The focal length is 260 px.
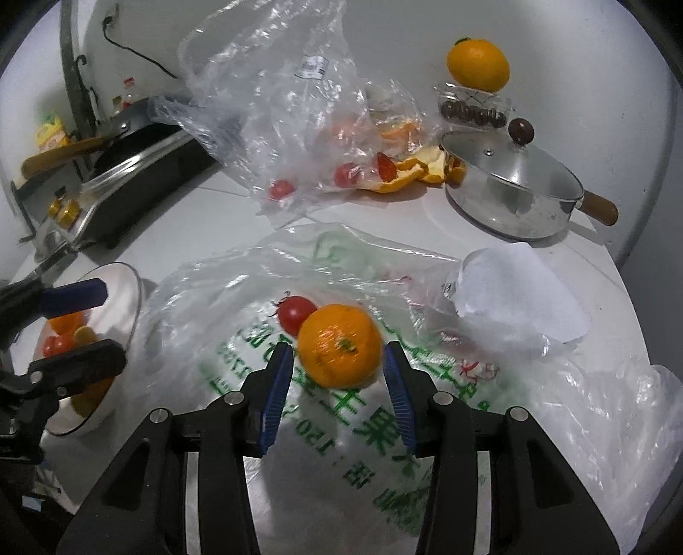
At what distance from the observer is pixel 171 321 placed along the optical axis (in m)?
0.147

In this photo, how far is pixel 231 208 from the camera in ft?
0.942

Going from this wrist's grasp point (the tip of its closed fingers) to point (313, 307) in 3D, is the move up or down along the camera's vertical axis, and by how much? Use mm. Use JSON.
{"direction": "up", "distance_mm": 20}

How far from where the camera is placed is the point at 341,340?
0.392 ft

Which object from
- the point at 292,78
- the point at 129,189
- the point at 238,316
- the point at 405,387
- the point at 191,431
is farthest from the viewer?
the point at 129,189

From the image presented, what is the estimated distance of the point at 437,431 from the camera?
0.216 feet

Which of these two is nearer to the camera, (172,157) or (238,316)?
(238,316)

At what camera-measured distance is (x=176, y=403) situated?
0.131 m

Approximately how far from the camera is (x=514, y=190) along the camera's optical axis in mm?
177

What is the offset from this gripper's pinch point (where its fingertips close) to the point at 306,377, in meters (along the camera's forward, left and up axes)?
(0.017, 0.019, -0.021)

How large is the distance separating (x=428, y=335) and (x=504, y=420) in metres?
0.058

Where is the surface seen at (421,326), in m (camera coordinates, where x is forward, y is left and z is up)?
(0.117, -0.039, -0.022)

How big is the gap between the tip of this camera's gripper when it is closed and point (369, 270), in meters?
0.045

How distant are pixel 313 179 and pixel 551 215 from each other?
0.775 ft

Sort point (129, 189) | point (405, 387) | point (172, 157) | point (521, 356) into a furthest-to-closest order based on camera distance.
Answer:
point (172, 157), point (129, 189), point (521, 356), point (405, 387)

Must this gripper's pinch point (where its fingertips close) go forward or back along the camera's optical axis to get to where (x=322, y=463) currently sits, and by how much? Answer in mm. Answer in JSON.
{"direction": "back", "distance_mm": 18}

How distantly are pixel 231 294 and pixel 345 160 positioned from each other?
0.578 ft

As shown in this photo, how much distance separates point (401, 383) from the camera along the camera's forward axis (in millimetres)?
89

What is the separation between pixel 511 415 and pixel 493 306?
0.049m

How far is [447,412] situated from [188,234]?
0.962ft

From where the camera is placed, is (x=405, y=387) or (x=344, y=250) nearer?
(x=405, y=387)

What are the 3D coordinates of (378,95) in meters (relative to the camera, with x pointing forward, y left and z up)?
(0.282, -0.054, 0.240)

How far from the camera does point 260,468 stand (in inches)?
4.27

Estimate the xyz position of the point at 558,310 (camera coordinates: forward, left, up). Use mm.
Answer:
(91, -104, -15)

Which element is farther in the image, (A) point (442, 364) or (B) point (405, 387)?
(A) point (442, 364)

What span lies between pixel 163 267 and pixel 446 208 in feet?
0.993

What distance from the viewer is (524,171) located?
0.617 feet
